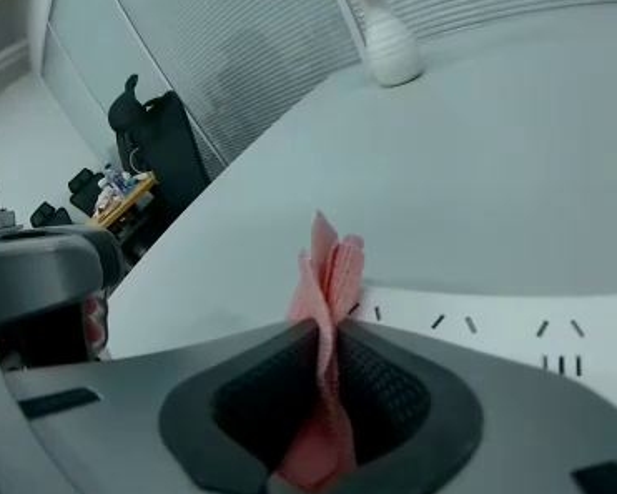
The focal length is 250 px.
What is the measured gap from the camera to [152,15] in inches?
35.73

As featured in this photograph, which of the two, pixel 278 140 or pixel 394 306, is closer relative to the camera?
pixel 394 306

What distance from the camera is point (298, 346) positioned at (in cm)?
9.6

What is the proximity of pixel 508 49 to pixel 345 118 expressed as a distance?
363 millimetres

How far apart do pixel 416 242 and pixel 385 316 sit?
0.238 ft

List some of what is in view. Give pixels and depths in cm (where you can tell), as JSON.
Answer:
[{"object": "pink cloth", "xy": [328, 310], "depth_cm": 10.4}, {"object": "power strip", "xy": [587, 353]}]

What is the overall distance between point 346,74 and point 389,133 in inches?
23.55

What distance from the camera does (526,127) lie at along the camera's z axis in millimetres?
172

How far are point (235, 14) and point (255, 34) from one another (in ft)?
0.444

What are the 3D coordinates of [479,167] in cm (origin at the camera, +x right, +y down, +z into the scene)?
(14.5, -6.3, 17.7)

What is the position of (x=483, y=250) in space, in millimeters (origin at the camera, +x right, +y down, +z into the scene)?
(108, 6, 136)

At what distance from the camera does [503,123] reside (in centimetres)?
19.2

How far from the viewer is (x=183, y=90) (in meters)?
1.274

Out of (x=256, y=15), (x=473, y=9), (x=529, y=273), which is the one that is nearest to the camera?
(x=529, y=273)

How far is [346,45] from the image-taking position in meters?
0.755

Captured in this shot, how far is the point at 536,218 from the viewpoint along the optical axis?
125 mm

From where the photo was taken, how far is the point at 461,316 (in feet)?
0.326

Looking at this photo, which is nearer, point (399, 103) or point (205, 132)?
point (399, 103)
